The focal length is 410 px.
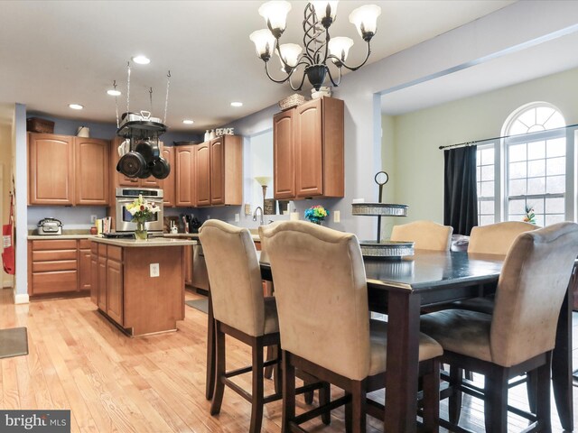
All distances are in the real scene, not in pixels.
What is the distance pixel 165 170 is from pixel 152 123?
467 mm

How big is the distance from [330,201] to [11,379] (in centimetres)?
303

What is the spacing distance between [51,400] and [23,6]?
2562 mm

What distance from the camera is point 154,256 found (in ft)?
12.1

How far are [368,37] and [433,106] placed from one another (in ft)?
13.9

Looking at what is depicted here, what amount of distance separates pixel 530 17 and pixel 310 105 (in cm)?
198

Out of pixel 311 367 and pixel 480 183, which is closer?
pixel 311 367

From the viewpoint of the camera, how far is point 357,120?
13.0ft

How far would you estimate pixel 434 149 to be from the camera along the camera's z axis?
6125mm

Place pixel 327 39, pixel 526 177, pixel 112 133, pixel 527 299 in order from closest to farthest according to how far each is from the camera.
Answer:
pixel 527 299 < pixel 327 39 < pixel 526 177 < pixel 112 133

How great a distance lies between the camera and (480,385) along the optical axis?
252 cm

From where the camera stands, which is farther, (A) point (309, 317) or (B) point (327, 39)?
(B) point (327, 39)

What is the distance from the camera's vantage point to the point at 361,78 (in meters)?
3.94

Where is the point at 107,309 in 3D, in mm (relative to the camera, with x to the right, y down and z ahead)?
(-1790, 924, 4051)

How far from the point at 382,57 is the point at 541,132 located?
2.56 meters

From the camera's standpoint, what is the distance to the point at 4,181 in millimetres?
6574

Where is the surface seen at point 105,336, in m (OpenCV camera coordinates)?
(-1.64, 1.07, 3.65)

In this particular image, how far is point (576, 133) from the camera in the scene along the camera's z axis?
467 centimetres

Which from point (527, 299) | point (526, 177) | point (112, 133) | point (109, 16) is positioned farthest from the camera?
point (112, 133)

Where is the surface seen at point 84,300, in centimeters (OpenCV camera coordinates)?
(-266, 110, 533)

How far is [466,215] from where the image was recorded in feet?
18.3

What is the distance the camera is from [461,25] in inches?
121

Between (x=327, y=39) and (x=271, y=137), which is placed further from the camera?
(x=271, y=137)
